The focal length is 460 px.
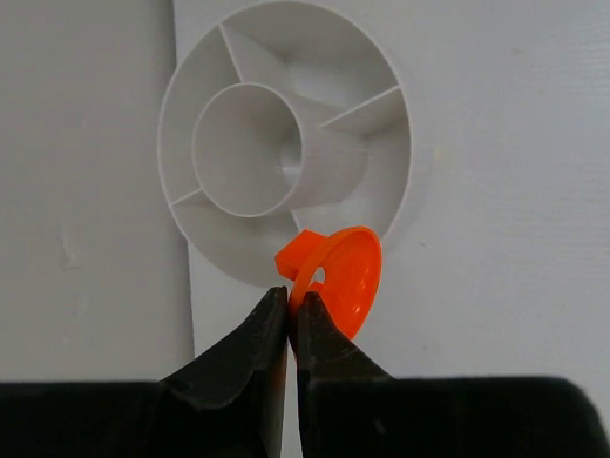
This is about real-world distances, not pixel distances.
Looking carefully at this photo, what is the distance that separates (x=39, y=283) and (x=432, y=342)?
0.255m

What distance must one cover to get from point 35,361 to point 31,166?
0.385 ft

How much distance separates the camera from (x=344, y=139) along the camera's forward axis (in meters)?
0.253

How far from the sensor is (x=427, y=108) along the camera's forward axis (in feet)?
0.961

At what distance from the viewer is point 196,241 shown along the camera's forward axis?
0.889 ft

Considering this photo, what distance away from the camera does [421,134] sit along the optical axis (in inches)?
11.66

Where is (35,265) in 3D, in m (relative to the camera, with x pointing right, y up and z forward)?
(-0.162, -0.022, 0.275)

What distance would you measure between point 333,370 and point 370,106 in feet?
0.544

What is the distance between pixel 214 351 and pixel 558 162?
0.817 feet

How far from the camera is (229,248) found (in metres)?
0.286

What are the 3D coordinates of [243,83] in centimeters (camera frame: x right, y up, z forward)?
(-2.8, 6.6, 21.2)

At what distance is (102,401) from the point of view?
0.033m

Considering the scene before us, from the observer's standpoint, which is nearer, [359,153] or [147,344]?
[359,153]

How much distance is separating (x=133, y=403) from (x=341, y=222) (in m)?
0.265

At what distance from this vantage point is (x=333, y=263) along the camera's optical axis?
16.5 centimetres

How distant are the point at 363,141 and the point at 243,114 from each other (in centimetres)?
7.9

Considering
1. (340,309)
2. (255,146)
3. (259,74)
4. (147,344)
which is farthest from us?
(147,344)

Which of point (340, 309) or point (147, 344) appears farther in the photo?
point (147, 344)

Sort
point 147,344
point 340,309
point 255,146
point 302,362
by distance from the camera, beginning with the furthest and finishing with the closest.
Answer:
point 147,344
point 255,146
point 340,309
point 302,362

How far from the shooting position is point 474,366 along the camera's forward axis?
30.0 centimetres

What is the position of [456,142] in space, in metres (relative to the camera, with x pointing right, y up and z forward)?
(0.095, 0.054, 0.288)

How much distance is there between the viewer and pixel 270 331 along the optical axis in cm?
10.4

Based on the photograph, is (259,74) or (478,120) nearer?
(259,74)
